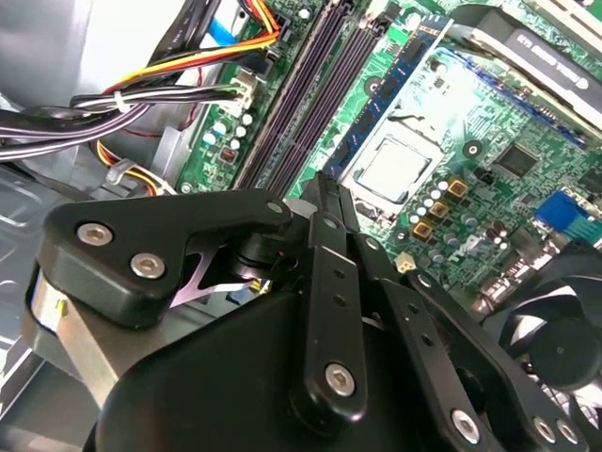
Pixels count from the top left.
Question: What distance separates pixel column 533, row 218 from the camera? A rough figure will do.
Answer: approximately 0.25m

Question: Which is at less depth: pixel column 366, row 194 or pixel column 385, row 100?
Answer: pixel column 385, row 100

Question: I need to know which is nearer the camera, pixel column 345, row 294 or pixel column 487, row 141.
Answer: pixel column 345, row 294

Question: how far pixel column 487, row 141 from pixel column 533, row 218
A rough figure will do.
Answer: approximately 0.07m

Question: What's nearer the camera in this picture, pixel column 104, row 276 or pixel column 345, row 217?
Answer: pixel column 104, row 276

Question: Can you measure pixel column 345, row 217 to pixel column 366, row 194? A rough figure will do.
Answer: approximately 0.11m

